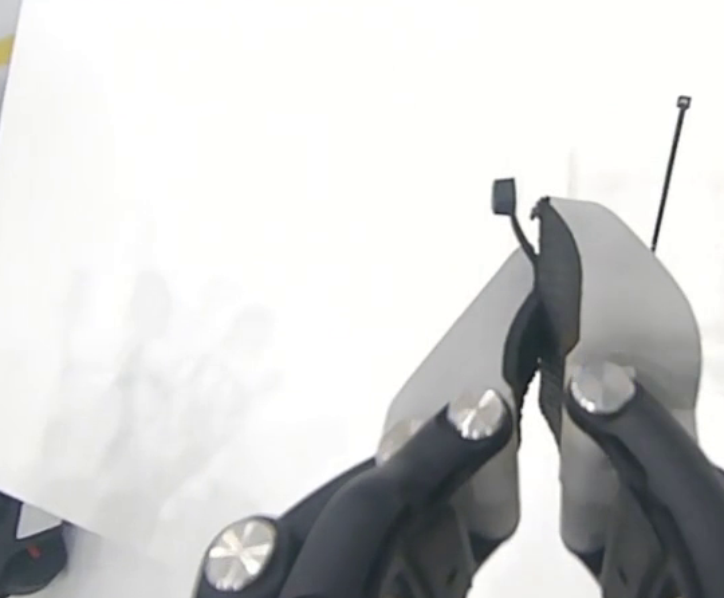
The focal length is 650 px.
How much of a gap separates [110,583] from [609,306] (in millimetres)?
2106

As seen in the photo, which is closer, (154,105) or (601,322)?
(601,322)

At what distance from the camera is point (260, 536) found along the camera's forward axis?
3.03 inches

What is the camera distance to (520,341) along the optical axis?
93 millimetres

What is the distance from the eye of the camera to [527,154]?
0.29m

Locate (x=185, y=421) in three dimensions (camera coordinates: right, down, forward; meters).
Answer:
(-0.104, 0.080, 0.459)

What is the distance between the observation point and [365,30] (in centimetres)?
36.5

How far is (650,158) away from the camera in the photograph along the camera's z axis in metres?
0.24

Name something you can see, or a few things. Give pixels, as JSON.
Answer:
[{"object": "zip tie", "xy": [671, 168]}]

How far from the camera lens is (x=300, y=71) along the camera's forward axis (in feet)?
1.32

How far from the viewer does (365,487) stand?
0.08 metres

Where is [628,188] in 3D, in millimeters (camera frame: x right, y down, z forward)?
(120, -49, 249)

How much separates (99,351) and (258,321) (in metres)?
0.18

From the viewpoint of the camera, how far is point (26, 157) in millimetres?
642

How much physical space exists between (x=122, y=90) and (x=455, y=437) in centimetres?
53.4

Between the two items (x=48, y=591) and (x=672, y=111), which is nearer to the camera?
(x=672, y=111)

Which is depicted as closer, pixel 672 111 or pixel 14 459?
pixel 672 111

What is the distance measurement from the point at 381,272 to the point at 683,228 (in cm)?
16.8
